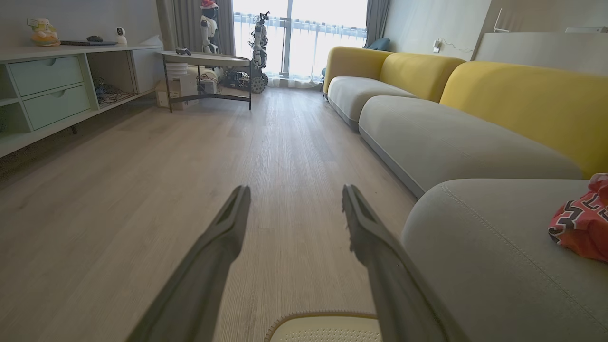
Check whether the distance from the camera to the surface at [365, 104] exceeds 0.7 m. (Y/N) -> Y
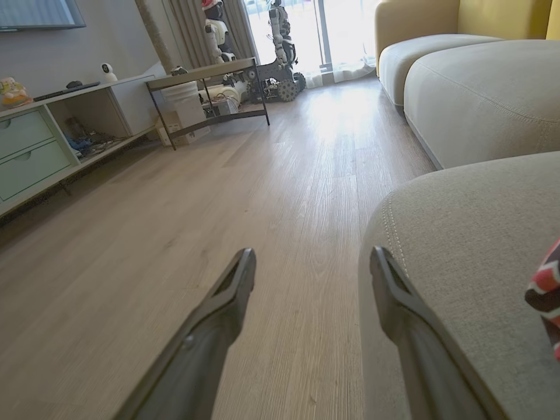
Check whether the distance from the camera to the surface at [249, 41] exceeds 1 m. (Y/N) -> Y
